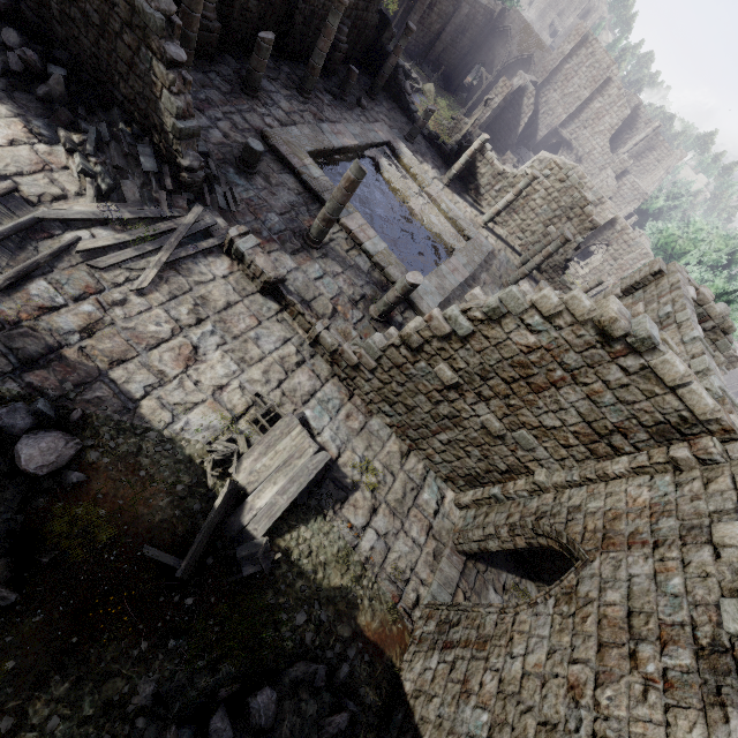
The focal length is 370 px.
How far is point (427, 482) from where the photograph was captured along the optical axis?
11.1 m

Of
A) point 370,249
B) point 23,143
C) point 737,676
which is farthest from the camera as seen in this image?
point 370,249

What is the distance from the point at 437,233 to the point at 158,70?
1407 centimetres

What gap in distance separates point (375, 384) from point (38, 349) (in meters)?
7.49

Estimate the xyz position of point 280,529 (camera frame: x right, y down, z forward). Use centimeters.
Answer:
(-196, 357, 819)

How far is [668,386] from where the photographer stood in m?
6.77

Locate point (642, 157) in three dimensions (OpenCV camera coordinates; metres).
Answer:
(37.36, -28.87, 50.34)

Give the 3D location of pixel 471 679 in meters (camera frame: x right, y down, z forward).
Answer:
(1.87, 5.69, 6.76)

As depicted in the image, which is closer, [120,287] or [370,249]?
[120,287]

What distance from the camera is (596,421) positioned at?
7.80 m

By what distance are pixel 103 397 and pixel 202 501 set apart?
2890 millimetres

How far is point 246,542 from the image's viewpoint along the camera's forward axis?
753 cm

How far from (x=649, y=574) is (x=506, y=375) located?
4.23m

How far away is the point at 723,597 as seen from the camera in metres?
4.97

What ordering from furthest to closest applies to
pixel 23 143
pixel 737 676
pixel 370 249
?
pixel 370 249 > pixel 23 143 > pixel 737 676

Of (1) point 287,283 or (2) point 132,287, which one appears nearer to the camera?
(2) point 132,287

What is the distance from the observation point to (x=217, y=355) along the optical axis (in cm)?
924

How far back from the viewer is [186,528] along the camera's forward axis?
282 inches

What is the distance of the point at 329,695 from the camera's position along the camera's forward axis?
7.04m

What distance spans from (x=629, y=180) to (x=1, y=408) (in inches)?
2336

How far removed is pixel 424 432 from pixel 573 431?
3.88 metres

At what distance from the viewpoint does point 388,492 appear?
1024 centimetres

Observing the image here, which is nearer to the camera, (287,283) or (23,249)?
(23,249)
